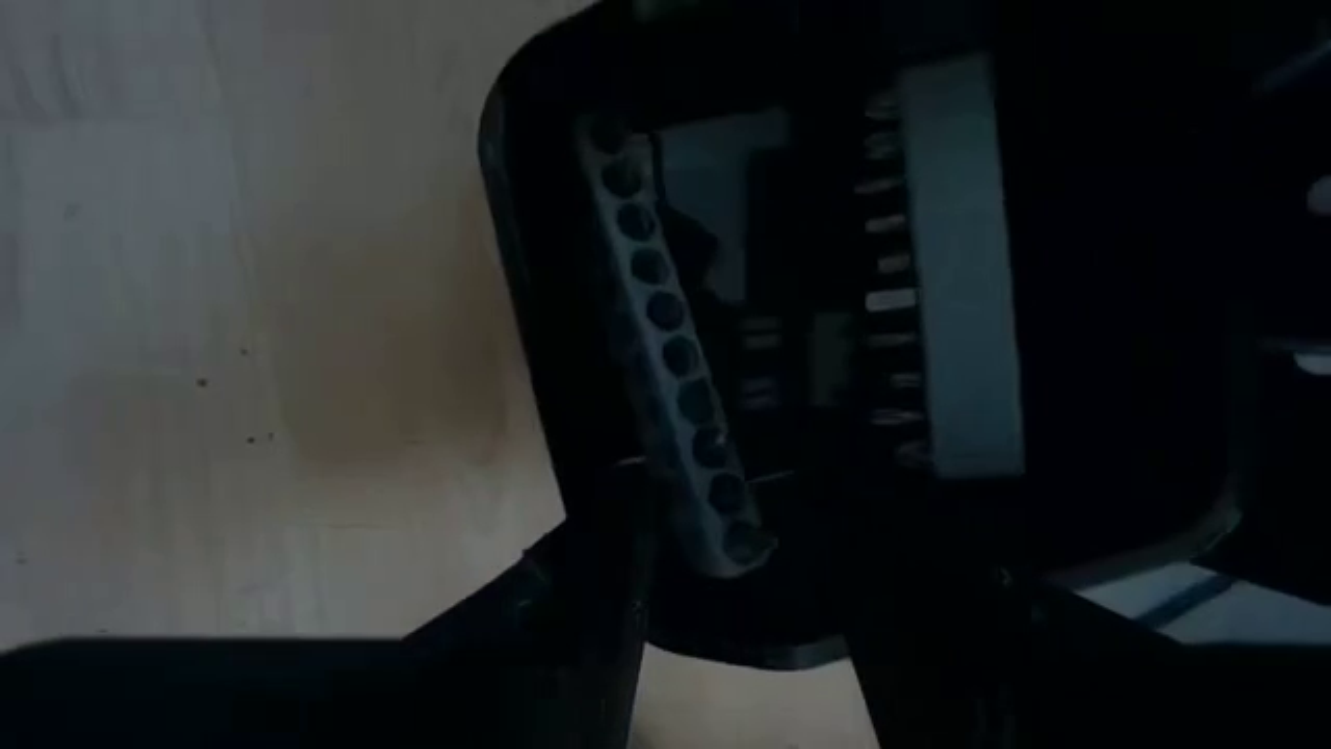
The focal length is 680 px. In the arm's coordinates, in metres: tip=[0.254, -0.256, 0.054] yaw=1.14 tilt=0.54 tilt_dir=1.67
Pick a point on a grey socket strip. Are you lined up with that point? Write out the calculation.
Grey socket strip: pixel (728, 544)
Spot straight below the gripper: (724, 489)
Offset right in the image ≈ 0.000 m
Offset up in the image ≈ -0.010 m
Image right, in the arm's axes = (cos(yaw), sin(yaw)) = (cos(1.14), sin(1.14)) = (0.418, 0.909)
Image up, in the arm's axes = (-sin(yaw), cos(yaw)) = (-0.909, 0.418)
Move = offset right × image right + offset up × image up = 0.000 × (0.418, 0.909) + (-0.010) × (-0.909, 0.418) = (0.009, -0.004) m
Goal = tip + move = (0.254, -0.256) + (0.009, -0.004) = (0.263, -0.260) m
Length of the move = √(0.009² + (-0.004)²) = 0.010 m
Lined up (within 0.02 m)? 0.010 < 0.02, so yes
